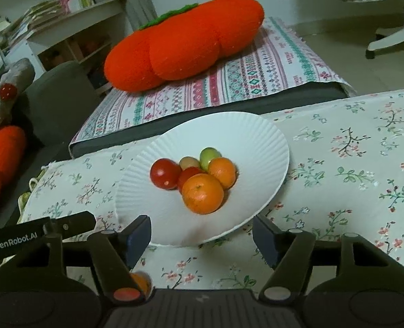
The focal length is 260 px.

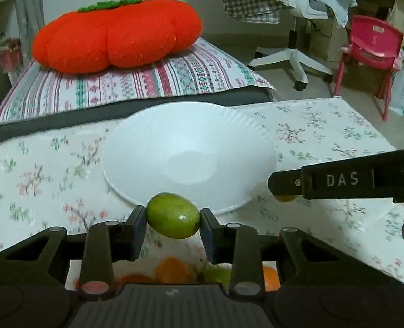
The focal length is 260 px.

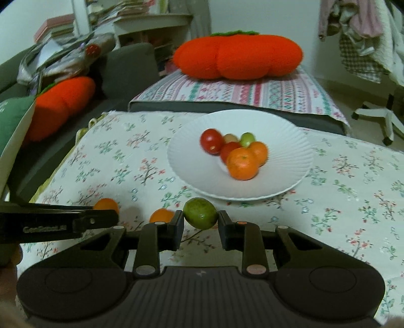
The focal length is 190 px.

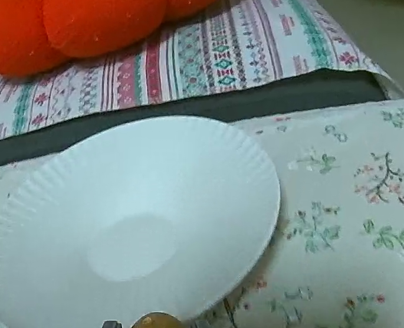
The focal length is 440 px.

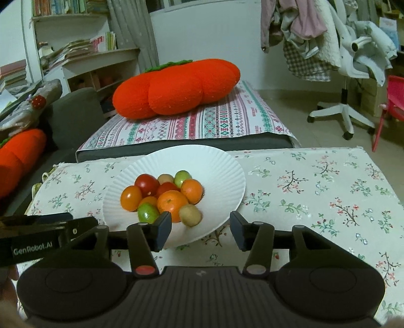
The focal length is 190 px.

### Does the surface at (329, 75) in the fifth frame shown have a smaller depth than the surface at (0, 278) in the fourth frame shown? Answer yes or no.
no

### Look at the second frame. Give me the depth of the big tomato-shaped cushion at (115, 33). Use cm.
approximately 37 centimetres

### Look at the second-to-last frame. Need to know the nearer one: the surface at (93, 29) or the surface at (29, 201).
the surface at (29, 201)

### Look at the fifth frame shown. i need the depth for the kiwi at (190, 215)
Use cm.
approximately 21 centimetres

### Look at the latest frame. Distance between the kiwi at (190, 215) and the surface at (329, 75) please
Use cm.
approximately 110 centimetres

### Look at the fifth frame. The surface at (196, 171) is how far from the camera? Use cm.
approximately 32 centimetres

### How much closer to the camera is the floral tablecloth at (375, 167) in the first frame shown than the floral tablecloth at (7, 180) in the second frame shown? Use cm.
4 centimetres

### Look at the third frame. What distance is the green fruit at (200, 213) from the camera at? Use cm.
approximately 14 centimetres

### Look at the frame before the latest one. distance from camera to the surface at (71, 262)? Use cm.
approximately 30 centimetres

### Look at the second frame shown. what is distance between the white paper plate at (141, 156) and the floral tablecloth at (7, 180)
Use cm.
approximately 20 centimetres

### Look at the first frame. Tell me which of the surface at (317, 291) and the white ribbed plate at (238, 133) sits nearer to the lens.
the surface at (317, 291)

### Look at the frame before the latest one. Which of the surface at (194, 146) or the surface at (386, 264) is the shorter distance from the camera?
the surface at (386, 264)

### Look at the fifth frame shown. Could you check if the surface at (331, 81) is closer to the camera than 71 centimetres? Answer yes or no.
no

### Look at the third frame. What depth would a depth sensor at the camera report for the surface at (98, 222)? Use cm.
approximately 14 centimetres

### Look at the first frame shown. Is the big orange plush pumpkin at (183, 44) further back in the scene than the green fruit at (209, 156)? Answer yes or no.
yes

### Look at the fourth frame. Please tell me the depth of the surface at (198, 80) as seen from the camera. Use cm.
approximately 41 centimetres

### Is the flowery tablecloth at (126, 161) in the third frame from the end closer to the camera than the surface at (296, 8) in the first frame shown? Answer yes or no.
yes

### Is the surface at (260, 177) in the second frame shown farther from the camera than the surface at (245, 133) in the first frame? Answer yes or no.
no

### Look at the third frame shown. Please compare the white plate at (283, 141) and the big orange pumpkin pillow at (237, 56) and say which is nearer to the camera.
the white plate

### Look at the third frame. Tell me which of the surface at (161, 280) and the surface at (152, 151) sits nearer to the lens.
the surface at (161, 280)

